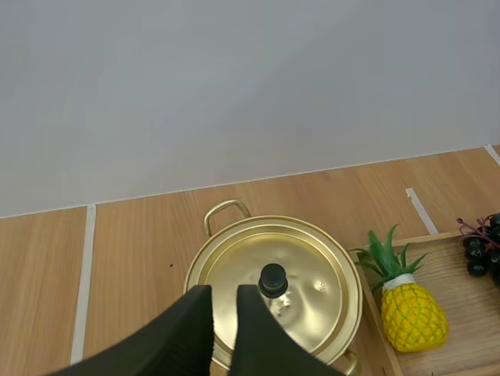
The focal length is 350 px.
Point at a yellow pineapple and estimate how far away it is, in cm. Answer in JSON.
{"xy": [415, 324], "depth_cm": 32.0}
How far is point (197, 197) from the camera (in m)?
0.493
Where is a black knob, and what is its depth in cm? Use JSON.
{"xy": [272, 282], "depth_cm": 30.8}
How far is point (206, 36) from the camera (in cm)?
32.6
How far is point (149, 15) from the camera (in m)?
0.301
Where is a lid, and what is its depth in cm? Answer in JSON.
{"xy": [304, 275], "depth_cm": 34.1}
